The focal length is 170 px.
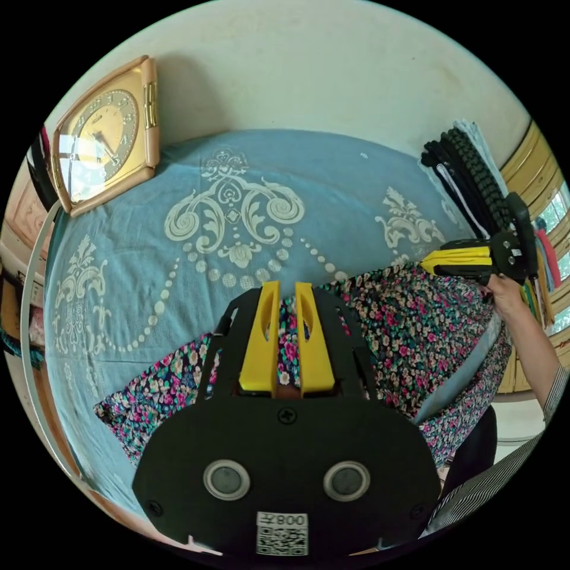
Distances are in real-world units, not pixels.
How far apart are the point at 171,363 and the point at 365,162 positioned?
635mm

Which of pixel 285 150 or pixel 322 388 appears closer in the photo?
pixel 322 388

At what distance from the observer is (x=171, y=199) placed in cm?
26.5

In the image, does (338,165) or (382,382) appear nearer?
(382,382)

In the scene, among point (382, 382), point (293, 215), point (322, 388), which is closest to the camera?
point (322, 388)

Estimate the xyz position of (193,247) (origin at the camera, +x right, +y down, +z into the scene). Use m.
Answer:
(-0.152, -0.069, 0.243)

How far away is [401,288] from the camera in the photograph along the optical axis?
10.38 inches

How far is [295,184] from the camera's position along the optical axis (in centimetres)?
30.3

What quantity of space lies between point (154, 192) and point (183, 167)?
95 mm

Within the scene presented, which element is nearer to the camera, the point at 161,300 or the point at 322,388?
the point at 322,388

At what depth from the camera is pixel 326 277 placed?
0.25 meters

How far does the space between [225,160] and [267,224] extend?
22.9cm

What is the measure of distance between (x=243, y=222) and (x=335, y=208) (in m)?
0.18

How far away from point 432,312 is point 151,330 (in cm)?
50.2

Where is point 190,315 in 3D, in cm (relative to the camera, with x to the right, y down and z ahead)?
(-13.6, 3.7, 21.3)

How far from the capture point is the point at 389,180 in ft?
1.18

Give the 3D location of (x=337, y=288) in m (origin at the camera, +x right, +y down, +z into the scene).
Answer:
(0.076, -0.001, 0.240)

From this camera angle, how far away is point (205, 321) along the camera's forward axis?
21.4cm

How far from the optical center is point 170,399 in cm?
16.5

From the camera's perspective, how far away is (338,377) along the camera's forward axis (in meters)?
0.06

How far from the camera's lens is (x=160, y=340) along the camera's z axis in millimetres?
195

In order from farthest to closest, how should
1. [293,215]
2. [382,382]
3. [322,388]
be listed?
[293,215] → [382,382] → [322,388]

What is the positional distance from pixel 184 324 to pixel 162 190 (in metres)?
0.30
